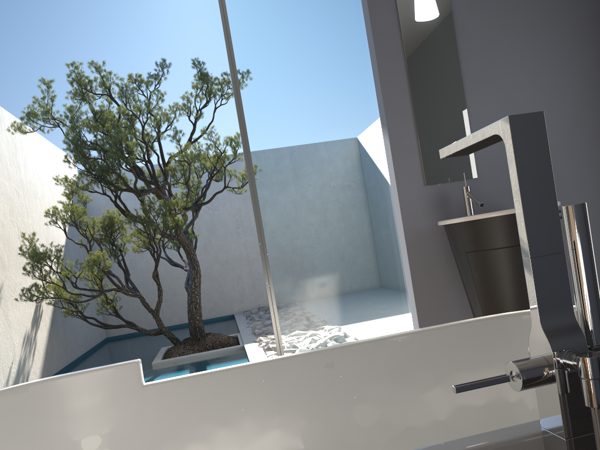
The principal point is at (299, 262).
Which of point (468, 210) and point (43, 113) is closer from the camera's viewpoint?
point (468, 210)

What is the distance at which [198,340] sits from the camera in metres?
5.98

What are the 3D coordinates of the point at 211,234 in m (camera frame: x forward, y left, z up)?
(8.95, 1.53, 0.49)

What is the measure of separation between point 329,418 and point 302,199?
191 cm

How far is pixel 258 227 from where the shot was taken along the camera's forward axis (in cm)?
321

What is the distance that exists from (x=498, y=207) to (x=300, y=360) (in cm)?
229

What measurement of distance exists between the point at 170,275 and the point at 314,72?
244 inches

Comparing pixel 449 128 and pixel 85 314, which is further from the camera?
pixel 85 314

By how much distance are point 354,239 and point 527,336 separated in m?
1.76

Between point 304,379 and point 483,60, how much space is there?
8.82ft

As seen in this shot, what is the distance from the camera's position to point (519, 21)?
11.1 feet

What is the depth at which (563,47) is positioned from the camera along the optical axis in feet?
11.2

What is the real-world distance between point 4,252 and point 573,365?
5465 mm

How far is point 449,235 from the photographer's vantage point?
2.91 m

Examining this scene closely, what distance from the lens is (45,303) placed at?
5.65 meters

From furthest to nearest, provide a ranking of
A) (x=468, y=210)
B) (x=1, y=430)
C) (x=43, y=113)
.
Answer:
(x=43, y=113) → (x=468, y=210) → (x=1, y=430)

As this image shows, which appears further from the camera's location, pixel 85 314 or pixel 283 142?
pixel 85 314

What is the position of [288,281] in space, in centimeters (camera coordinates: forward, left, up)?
(325, 7, -12)

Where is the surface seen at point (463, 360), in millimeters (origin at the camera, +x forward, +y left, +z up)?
(1630, -513, -308)

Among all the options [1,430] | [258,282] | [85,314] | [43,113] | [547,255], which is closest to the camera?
[547,255]

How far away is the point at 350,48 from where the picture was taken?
10.9 feet

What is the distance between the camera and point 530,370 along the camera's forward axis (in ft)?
2.27

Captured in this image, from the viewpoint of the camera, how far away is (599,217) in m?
3.47
